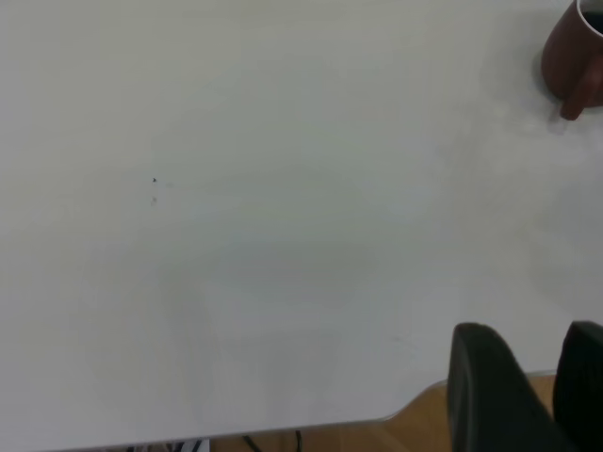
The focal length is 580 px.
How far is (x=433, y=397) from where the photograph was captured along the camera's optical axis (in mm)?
455

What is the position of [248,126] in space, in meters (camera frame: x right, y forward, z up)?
(-0.059, 0.568, 0.105)

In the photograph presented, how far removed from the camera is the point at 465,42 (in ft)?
2.015

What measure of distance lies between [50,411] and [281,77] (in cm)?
37.2

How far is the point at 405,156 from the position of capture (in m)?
0.552

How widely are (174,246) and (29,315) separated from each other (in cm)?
13.0

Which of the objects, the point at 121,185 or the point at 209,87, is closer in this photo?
the point at 121,185

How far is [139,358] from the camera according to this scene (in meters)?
0.468

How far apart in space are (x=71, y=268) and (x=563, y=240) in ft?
1.414

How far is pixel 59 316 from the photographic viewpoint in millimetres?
483

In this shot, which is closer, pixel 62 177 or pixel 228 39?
pixel 62 177

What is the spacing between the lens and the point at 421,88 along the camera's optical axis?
0.589 meters

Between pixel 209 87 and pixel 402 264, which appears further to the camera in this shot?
pixel 209 87

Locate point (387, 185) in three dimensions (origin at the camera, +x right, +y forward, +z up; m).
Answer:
(0.075, 0.539, 0.045)

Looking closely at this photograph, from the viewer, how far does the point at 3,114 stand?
57.3 cm

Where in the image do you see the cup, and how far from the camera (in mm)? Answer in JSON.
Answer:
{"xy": [576, 56], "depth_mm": 534}

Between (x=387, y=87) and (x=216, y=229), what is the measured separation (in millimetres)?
230

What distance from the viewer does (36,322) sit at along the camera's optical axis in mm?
481
